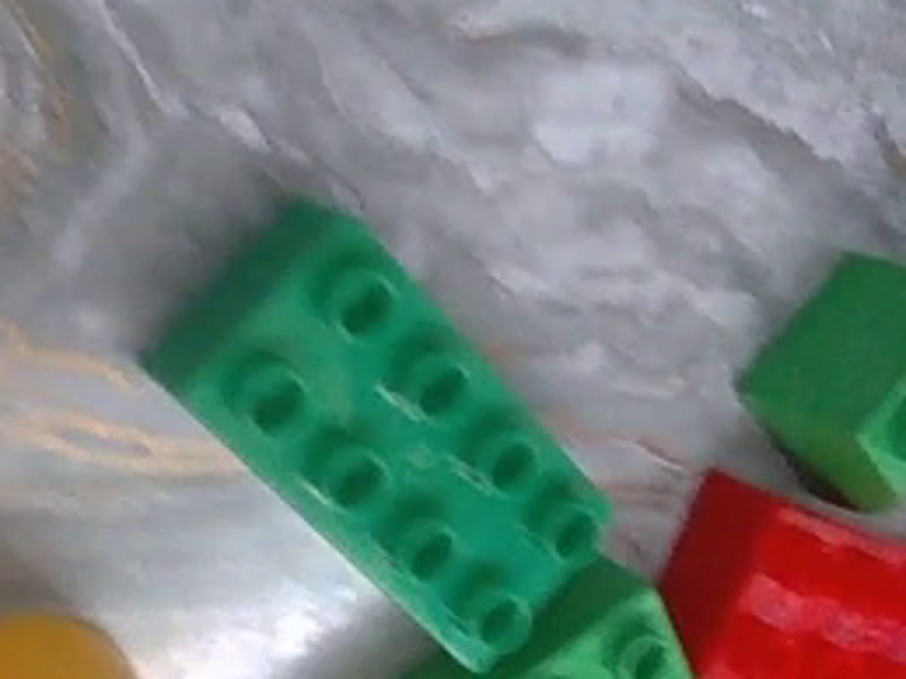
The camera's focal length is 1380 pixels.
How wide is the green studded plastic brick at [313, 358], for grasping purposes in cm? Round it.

approximately 3 centimetres

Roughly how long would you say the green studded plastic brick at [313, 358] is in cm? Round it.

approximately 7 centimetres

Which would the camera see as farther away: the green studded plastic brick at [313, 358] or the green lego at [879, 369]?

the green lego

